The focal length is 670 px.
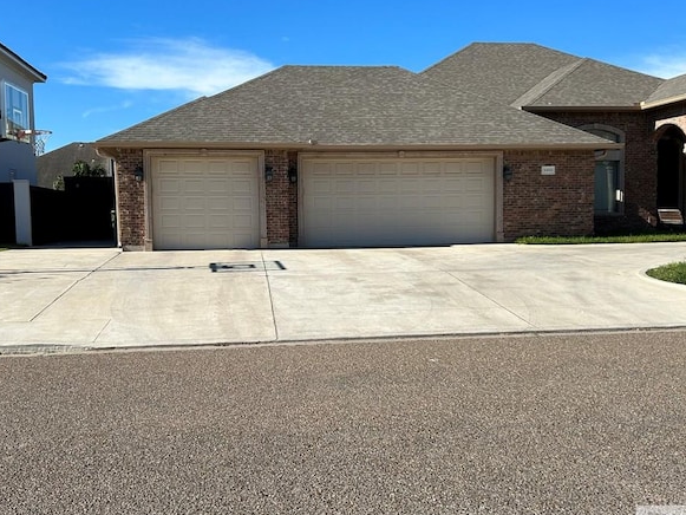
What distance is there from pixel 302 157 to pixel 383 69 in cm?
606

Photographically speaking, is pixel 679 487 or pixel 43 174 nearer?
pixel 679 487

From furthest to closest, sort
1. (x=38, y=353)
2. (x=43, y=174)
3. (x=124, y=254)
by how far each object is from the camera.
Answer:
(x=43, y=174) → (x=124, y=254) → (x=38, y=353)

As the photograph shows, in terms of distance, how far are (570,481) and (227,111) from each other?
1654 centimetres

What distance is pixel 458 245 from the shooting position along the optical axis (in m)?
18.3

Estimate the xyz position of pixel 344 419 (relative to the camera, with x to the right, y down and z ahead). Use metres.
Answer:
(0.01, 1.19, 4.87)

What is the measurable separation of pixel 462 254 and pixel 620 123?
883cm

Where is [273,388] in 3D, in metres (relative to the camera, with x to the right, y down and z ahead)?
(-0.60, 1.13, 5.78)

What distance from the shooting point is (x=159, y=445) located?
4.39 m

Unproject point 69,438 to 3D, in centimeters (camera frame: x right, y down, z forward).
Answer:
(-186, 123, 452)

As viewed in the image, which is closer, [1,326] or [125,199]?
[1,326]

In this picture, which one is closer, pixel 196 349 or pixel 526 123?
pixel 196 349

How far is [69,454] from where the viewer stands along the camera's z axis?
4235mm

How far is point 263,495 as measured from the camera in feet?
11.9

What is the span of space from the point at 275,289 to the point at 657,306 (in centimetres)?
578

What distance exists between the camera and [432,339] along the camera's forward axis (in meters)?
7.88

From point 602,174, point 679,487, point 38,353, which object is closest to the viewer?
point 679,487

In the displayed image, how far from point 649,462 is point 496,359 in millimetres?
2779

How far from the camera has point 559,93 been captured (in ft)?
69.3

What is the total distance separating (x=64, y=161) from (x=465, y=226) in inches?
1578

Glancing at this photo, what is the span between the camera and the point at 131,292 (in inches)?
430

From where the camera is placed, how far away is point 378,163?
18332mm

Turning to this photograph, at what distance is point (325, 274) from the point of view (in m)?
12.7
